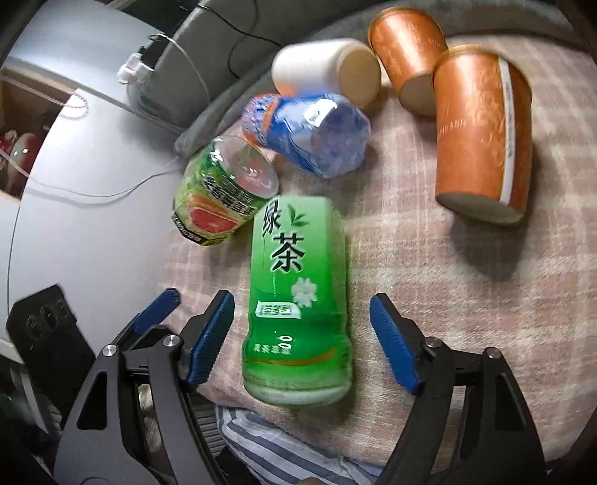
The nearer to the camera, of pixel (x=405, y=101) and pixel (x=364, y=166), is pixel (x=405, y=101).
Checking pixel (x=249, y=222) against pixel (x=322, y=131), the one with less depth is pixel (x=322, y=131).
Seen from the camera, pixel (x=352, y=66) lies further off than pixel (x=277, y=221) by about 2.0 cm.
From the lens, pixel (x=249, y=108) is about 20.5 cm away.
